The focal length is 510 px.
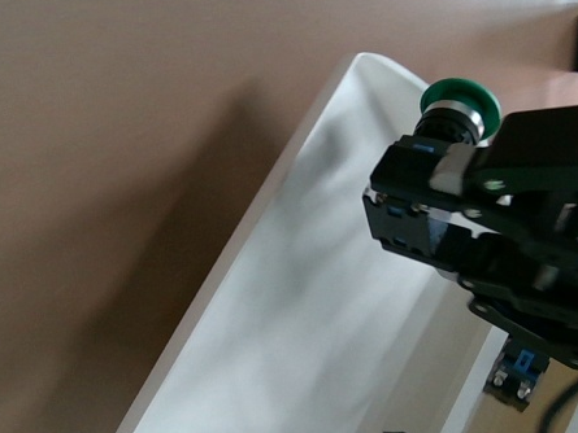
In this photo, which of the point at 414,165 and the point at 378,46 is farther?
the point at 378,46

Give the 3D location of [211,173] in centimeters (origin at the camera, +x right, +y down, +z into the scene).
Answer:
(-5.1, -2.8, 33.2)

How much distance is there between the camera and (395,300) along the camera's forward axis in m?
0.395

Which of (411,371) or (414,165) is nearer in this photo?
(414,165)

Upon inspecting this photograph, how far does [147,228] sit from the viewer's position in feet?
1.007

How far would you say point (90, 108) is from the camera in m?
0.266

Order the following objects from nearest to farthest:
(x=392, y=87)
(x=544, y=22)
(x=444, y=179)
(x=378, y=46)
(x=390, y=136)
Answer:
(x=444, y=179) < (x=392, y=87) < (x=390, y=136) < (x=378, y=46) < (x=544, y=22)

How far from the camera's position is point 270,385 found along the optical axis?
33.0 centimetres

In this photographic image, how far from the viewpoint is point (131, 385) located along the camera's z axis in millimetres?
324

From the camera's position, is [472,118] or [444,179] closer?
[444,179]

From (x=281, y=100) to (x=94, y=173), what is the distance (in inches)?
5.69

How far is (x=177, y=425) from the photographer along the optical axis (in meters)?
0.280

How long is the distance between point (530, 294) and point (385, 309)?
6.79 inches

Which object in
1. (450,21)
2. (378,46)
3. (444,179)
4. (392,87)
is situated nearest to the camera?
(444,179)

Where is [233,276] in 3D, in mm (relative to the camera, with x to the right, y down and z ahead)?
(-31, 34, 279)

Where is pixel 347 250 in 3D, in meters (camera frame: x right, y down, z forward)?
(0.040, 0.024, 0.349)

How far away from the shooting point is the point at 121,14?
26.7cm

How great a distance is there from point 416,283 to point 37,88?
0.301 metres

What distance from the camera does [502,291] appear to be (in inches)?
9.25

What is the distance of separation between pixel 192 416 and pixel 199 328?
6.8 centimetres

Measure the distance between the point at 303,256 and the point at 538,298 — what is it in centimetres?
14.3

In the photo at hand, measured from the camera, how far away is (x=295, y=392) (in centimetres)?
34.5

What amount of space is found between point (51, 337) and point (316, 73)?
0.255 m
